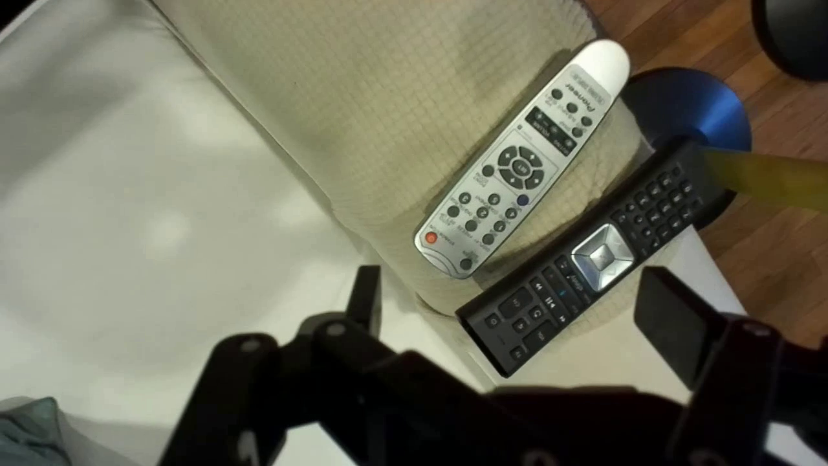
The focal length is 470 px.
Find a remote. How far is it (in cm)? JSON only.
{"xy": [519, 164], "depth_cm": 27.5}
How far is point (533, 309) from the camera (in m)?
0.28
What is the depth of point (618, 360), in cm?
34.2
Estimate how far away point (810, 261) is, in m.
1.05
